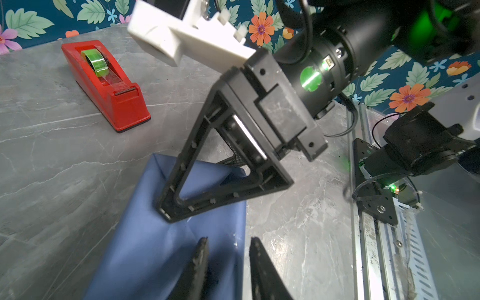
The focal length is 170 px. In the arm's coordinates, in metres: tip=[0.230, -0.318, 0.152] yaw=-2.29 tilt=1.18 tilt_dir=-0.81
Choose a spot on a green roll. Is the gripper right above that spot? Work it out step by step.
Green roll: at (94, 60)
Where the gripper would land: (225, 252)
Gap right in the picture ≈ -0.202 m
Gap up in the picture ≈ 0.254 m
Picture right, in the arm's axes = (cos(yaw), sin(yaw)) = (cos(-2.29), sin(-2.29)) = (-0.659, -0.752)
Picture up, in the arm's axes = (-sin(yaw), cos(yaw)) = (0.752, -0.659)
Move = gap right × picture right + gap up × picture up = -0.202 × (-0.659, -0.752) + 0.254 × (0.752, -0.659) = (0.324, -0.015) m
Target = tip + move = (0.230, -0.318) + (0.324, -0.015) = (0.554, -0.333) m
Length of the move = √(0.324² + (-0.015)²) = 0.324 m
Lined up (within 0.02 m)? 0.324 ≥ 0.02, so no
